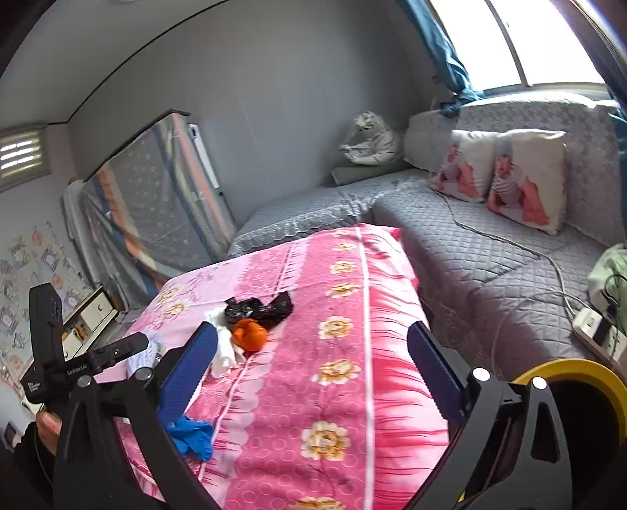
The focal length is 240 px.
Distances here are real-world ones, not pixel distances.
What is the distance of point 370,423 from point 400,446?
0.04 metres

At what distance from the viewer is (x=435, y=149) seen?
143.1cm

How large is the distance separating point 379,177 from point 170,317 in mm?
1822

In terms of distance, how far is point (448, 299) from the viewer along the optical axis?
56.3 centimetres

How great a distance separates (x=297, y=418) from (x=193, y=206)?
2.00 meters

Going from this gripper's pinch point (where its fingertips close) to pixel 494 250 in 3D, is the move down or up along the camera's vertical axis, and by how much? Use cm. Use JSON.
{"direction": "up", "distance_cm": 4.9}

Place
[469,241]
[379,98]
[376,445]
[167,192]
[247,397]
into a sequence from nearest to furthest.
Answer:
1. [376,445]
2. [247,397]
3. [469,241]
4. [167,192]
5. [379,98]

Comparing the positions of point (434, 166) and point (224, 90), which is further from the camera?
point (224, 90)

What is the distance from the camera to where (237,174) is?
7.390ft

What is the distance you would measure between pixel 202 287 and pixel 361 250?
1.441 ft

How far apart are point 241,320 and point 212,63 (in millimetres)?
2657

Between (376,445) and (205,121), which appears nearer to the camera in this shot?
(376,445)

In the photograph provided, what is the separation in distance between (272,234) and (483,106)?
1.49 metres

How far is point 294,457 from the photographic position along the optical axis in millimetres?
168

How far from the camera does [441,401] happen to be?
6.9 centimetres

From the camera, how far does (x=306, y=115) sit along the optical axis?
203.5 cm

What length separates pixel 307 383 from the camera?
253 millimetres

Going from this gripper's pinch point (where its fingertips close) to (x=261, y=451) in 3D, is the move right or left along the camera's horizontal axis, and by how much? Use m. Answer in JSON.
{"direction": "left", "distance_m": 0.054}

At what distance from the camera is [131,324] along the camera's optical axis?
77.81 inches

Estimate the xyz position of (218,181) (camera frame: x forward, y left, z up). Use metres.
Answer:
(2.265, 0.970, 0.753)

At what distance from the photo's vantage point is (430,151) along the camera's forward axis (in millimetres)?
1501

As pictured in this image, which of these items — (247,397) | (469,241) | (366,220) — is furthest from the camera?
(366,220)

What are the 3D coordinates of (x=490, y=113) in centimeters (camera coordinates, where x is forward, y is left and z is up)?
(83.6, -93.0, 74.1)

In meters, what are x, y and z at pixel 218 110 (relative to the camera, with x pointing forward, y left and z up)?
(1.966, 0.954, 1.446)

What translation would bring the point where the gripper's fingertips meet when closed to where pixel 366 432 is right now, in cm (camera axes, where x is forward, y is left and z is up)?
(4.9, -4.9, -13.0)

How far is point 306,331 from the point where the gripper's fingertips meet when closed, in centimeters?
23.1

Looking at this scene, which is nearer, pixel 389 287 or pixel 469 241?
pixel 389 287
